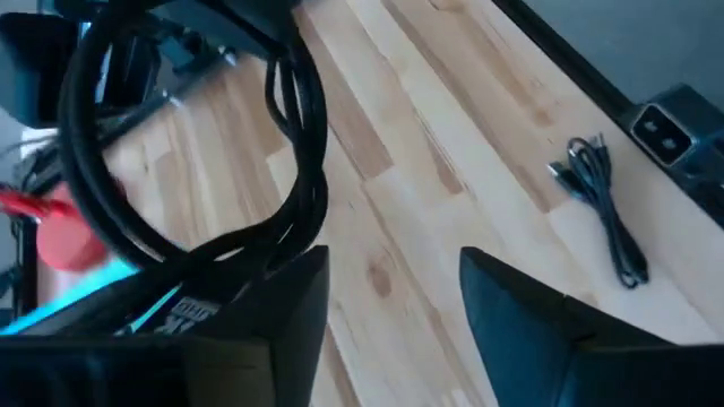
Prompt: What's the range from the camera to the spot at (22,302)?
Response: 0.514 metres.

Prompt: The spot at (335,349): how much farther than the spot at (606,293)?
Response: 0.062 metres.

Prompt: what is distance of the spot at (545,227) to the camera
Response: 0.316 metres.

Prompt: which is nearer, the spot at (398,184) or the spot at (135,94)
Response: The spot at (135,94).

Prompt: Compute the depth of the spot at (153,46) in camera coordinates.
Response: 0.186 metres.

